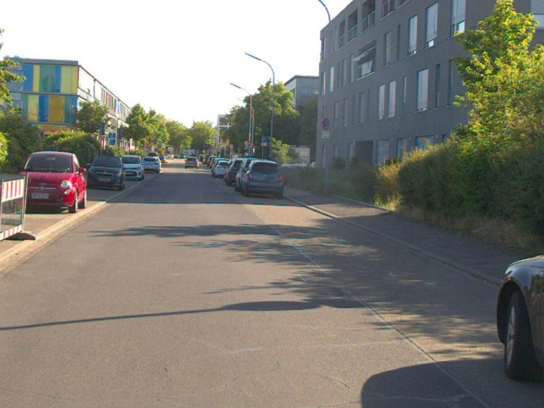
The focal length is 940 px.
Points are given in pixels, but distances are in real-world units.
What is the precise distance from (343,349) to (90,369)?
2.21 metres

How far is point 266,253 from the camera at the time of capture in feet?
50.4

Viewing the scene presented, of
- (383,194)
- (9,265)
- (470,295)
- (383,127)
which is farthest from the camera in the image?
(383,127)

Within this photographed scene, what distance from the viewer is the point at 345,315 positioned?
31.8 ft

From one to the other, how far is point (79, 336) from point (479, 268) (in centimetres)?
860

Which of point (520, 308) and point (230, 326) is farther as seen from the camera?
point (230, 326)

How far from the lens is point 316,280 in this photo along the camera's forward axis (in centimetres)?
1231

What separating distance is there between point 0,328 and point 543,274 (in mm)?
4621

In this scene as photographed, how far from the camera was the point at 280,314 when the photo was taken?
940 cm

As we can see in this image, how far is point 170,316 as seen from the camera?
906cm

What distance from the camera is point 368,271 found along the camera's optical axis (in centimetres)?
1393

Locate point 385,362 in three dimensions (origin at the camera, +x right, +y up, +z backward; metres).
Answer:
(0.88, -1.17, -7.47)

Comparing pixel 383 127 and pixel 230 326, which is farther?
pixel 383 127

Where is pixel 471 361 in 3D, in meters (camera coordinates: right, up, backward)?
(1.59, -1.20, -7.76)

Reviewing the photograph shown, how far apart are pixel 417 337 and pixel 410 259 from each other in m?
7.52

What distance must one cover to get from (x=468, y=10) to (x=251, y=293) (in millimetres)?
41592

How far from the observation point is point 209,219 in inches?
913

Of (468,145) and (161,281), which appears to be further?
(468,145)

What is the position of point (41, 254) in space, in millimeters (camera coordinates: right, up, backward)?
(-3548, -743, -14333)

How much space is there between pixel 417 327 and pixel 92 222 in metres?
13.0

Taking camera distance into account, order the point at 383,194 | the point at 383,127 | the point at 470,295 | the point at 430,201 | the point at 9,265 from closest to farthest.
1. the point at 470,295
2. the point at 9,265
3. the point at 430,201
4. the point at 383,194
5. the point at 383,127

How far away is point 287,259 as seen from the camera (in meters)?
14.7

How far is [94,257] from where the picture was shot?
14051mm
